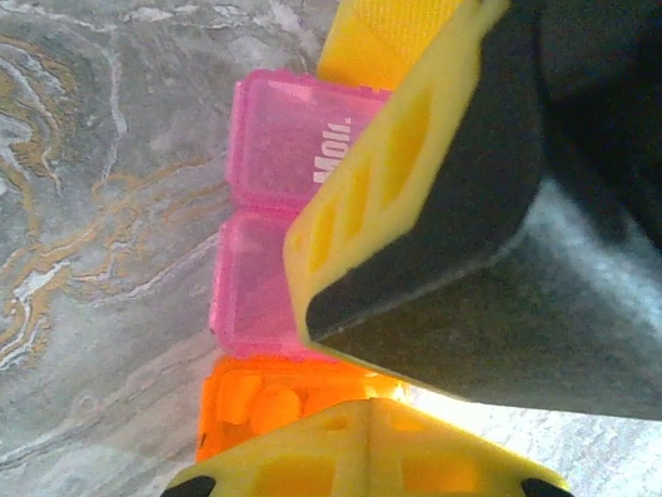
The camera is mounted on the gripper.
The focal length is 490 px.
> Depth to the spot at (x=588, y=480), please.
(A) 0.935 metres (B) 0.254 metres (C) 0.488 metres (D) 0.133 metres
D
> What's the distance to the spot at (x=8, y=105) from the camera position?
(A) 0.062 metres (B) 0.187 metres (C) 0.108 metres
C
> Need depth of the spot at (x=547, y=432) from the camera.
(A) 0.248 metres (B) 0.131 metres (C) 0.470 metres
B
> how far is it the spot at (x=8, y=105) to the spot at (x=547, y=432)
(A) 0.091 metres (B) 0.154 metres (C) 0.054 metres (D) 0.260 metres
B
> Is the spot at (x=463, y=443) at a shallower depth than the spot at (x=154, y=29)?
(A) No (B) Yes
B
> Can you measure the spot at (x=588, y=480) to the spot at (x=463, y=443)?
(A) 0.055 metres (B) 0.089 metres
B
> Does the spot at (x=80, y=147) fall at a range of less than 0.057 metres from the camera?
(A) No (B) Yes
A
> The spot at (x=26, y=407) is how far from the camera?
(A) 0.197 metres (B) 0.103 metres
B
